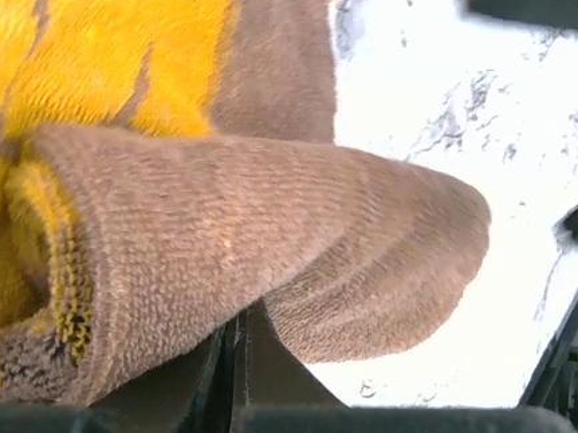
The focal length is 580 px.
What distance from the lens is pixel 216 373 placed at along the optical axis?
0.307 feet

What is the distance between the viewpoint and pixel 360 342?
0.161 metres

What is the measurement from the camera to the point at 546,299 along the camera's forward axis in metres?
0.423

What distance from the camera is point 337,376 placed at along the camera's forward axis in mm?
221

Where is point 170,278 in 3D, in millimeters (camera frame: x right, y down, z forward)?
(-18, 9, 88)

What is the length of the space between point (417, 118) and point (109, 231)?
20.7 centimetres

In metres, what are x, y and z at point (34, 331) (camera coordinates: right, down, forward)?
(-0.039, 0.018, 0.087)

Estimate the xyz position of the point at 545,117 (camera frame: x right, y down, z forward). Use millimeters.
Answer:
(176, -68, 410)

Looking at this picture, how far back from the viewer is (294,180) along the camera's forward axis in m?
0.110

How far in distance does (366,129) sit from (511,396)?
0.232 metres

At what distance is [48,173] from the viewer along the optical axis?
91 millimetres

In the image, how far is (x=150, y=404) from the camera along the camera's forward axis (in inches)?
3.02

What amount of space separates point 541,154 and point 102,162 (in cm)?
37.4

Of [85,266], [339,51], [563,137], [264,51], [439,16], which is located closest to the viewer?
[85,266]

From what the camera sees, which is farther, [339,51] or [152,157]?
[339,51]

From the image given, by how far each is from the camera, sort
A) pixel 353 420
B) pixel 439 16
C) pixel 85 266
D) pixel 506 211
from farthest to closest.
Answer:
pixel 506 211 → pixel 439 16 → pixel 85 266 → pixel 353 420

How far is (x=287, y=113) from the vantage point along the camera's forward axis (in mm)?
169

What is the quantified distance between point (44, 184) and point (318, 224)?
5.1 centimetres

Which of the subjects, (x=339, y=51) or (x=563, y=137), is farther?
(x=563, y=137)

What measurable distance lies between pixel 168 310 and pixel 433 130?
21.7cm

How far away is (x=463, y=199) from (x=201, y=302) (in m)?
0.088

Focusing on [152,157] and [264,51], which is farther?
[264,51]

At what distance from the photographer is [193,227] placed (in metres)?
0.092
